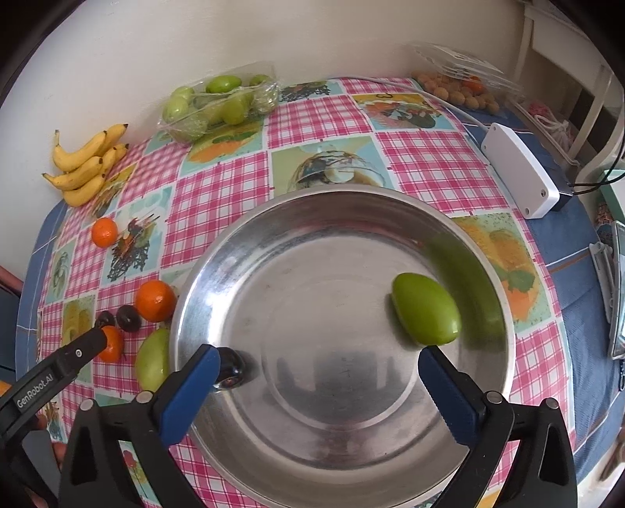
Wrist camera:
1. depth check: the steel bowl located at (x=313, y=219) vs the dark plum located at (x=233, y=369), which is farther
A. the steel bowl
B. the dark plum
A
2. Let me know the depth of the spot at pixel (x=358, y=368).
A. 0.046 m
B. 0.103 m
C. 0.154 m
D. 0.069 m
C
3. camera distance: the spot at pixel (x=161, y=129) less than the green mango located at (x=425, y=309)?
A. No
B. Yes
A
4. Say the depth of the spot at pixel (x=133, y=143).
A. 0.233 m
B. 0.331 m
B
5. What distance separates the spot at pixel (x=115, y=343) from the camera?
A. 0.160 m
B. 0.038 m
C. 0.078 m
A
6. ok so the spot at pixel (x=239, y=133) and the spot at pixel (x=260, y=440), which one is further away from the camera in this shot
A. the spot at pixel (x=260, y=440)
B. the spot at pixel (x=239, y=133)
B
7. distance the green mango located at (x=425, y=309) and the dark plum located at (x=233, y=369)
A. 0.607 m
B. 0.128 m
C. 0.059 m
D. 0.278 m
B
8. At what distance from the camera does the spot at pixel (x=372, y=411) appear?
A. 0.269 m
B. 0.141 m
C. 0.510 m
B
